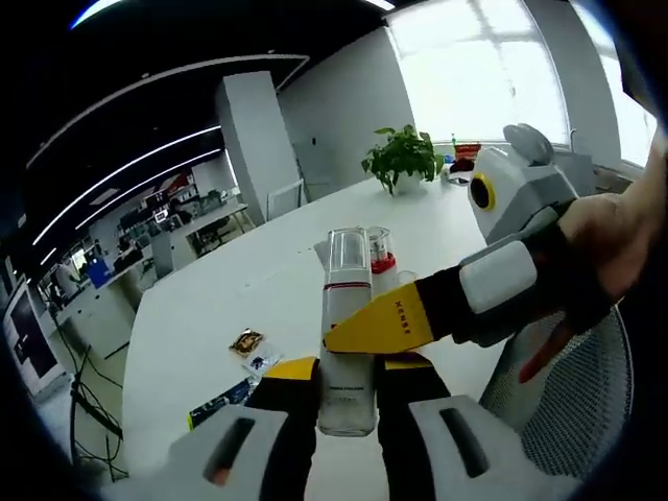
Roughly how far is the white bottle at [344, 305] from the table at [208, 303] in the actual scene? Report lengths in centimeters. 60.6 cm
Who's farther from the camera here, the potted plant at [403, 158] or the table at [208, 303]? The potted plant
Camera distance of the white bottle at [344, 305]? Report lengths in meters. 0.111 m
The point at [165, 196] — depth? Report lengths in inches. 145.5 in
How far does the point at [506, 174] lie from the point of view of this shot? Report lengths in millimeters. 99 mm
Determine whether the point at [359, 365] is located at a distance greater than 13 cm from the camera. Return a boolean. False
